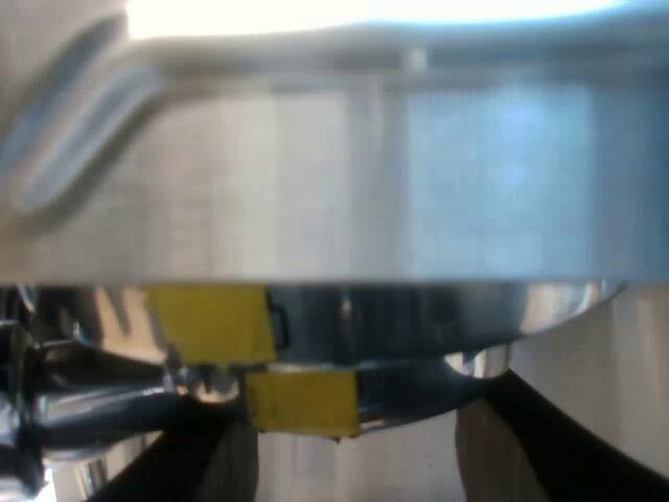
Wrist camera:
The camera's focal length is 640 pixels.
lens-to-pixel (507, 403) distance: 9.5 cm
pixel (128, 481) depth: 7.9 cm
point-to-point distance pixel (317, 425)–pixel (128, 481): 2.5 cm
pixel (177, 323) range from camera: 7.7 cm
line length pixel (328, 428) to pixel (111, 427): 3.2 cm
pixel (140, 470) depth from viewpoint: 8.2 cm
pixel (177, 323) → pixel (507, 403) length: 5.0 cm
camera range to pixel (328, 428): 8.8 cm
